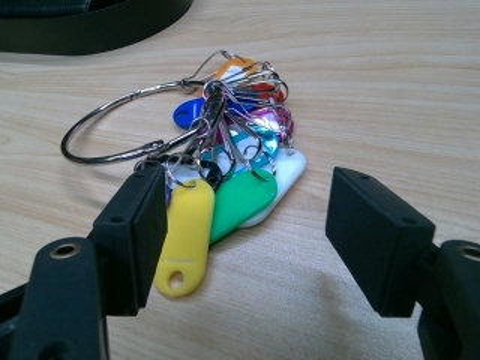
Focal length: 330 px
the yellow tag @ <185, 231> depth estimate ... 123 millimetres
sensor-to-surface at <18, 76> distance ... 240 millimetres
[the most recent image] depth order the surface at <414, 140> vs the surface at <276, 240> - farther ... The surface at <414, 140>
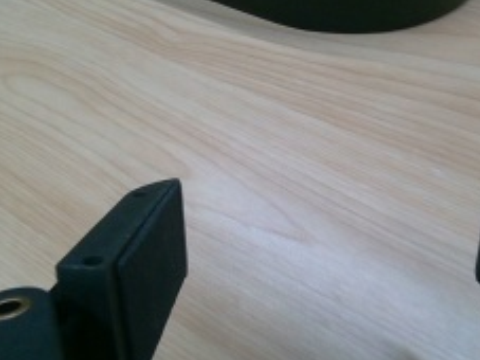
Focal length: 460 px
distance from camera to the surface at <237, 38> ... 213 millimetres
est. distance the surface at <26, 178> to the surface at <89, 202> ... 27 millimetres
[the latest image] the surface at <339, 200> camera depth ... 151 millimetres
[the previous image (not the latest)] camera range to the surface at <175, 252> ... 120 millimetres
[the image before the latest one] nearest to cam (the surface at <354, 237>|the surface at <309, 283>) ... The surface at <354, 237>
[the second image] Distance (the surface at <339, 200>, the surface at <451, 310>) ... 49 millimetres
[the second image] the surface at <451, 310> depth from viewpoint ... 123 millimetres
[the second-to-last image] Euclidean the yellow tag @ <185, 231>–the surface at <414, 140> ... 113 millimetres
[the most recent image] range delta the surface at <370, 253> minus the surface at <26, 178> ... -33 millimetres
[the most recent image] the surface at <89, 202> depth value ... 161 millimetres
